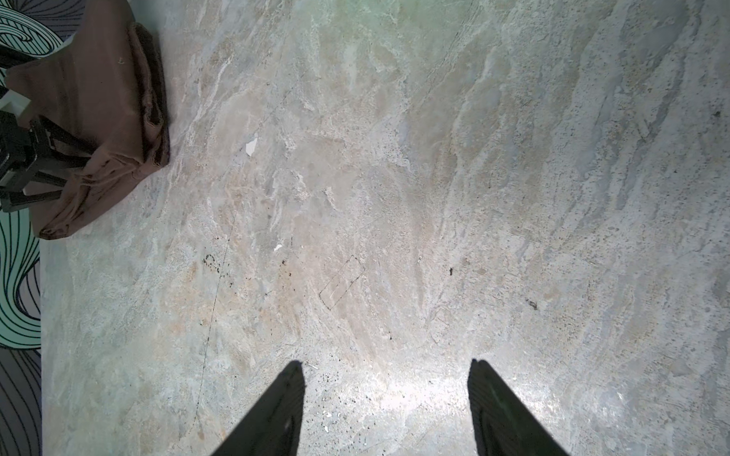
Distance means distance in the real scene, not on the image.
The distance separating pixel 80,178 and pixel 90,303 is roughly 19.6 cm.
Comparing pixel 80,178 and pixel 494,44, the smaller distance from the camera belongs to pixel 494,44.
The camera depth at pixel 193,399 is 35.9 cm.
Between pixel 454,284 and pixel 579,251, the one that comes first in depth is pixel 579,251.
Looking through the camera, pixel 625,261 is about 16.6 cm away.
